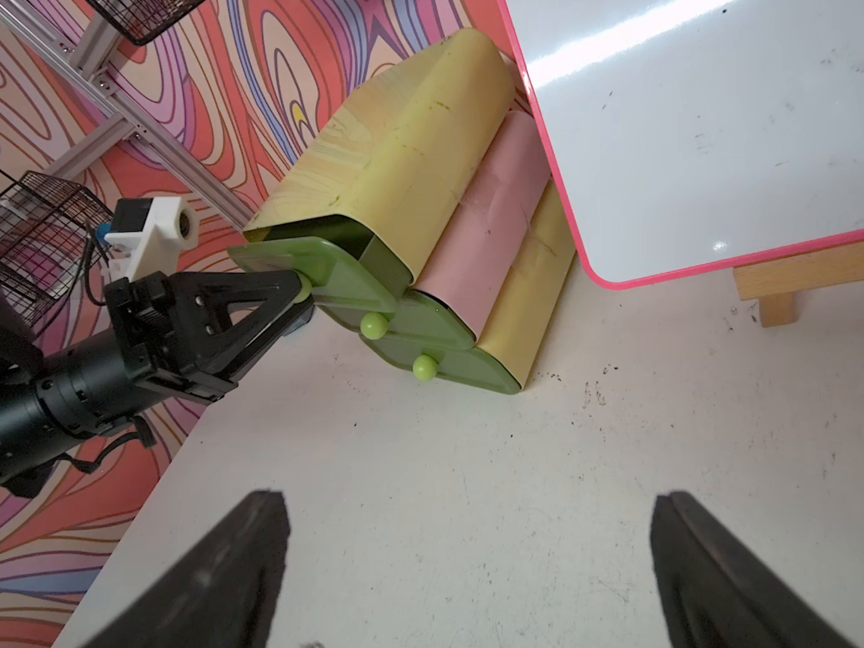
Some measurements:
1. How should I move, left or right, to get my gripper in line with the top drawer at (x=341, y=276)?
Left for the top drawer at (x=341, y=276).
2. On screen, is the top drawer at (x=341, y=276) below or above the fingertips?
The top drawer at (x=341, y=276) appears above the fingertips in the picture.
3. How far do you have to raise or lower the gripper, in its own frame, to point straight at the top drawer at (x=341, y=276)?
It's 0.05m down.
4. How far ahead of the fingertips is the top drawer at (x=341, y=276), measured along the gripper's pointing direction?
Roughly 0.20m.
